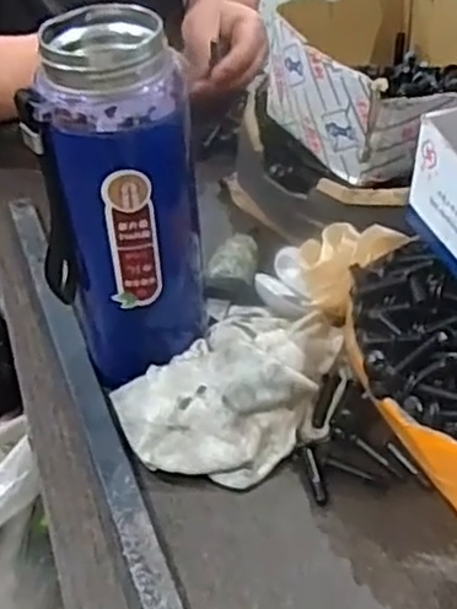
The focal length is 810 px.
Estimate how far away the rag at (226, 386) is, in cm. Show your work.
Opposite edges: (146, 467), (339, 328)
Real span ≈ 14.4 cm
Span in pixels = √((339 - 146)² + (467 - 328)²) = 238 px
Depth = focal length · real span / span in pixels = 810 · 14.4 / 238 = 49.0 cm
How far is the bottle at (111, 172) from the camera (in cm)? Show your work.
Opposite edges: (81, 6), (142, 373)
Real span ≈ 21.0 cm
Span in pixels = √((142 - 81)² + (373 - 6)²) = 372 px
Depth = focal length · real span / span in pixels = 810 · 21.0 / 372 = 45.7 cm
